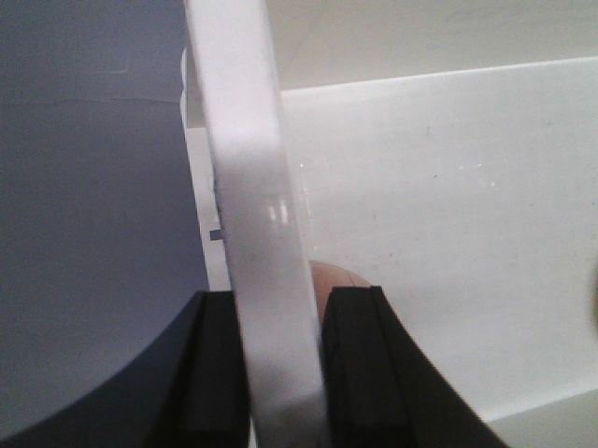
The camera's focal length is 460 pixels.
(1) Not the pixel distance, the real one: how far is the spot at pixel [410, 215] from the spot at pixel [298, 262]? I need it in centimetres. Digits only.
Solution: 27.0
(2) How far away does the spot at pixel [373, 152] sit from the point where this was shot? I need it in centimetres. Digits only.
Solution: 32.8
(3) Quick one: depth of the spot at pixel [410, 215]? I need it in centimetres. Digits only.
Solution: 33.8
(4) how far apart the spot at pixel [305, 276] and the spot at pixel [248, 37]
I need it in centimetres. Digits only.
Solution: 4.5
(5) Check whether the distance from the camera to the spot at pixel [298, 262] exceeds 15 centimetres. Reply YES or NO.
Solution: NO
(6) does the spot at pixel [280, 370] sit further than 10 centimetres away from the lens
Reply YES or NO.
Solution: NO
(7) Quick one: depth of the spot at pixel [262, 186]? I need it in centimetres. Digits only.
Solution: 8.2
